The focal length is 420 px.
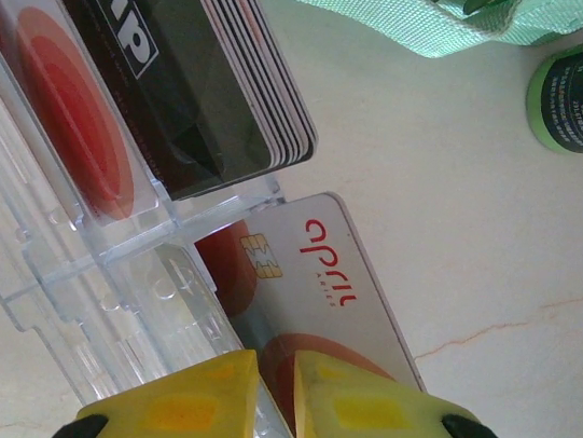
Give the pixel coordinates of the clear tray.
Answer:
(45, 284)

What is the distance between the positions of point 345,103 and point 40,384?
0.182 m

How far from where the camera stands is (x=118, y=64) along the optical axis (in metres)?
0.089

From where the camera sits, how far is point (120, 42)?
3.35 inches

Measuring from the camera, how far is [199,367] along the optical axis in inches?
3.17

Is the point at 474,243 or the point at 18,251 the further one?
the point at 474,243

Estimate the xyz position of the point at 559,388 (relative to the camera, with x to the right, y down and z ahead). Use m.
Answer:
(0.144, 0.091, 0.234)

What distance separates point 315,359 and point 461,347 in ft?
0.526

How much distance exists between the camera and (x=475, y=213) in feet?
0.687

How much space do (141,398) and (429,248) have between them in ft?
0.546

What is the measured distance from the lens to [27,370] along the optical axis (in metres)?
0.175

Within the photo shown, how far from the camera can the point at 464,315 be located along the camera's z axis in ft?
0.708

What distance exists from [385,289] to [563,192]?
10.4 cm

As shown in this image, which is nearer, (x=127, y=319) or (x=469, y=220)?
(x=127, y=319)

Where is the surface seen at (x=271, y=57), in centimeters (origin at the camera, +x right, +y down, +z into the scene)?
(-0.3, -2.6, 6.8)

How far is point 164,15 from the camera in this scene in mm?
72

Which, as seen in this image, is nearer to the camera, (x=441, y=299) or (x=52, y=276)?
(x=52, y=276)

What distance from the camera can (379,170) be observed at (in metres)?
0.197
